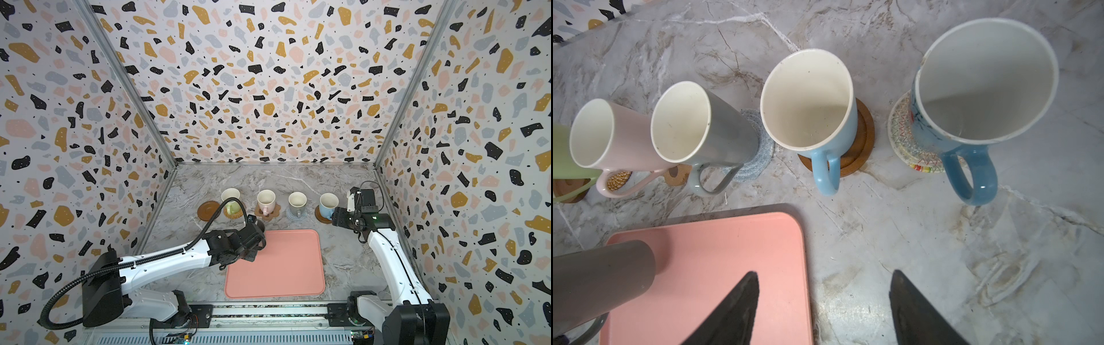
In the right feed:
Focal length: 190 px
how much further does the gripper need to advance to be level with the grey mug at pixel (603, 277)
I need it in millimeters. Answer in a sentence.
The forward offset of the grey mug at pixel (603, 277) from the gripper's fingertips along the gripper's pointing direction is 90 mm.
For the grey mug at pixel (603, 277), what's the left/right correction for the gripper? I need it in millimeters. Answer in a sentence.
Centering the tool tip on the grey mug at pixel (603, 277) calls for a sideways translation of 255 mm left.
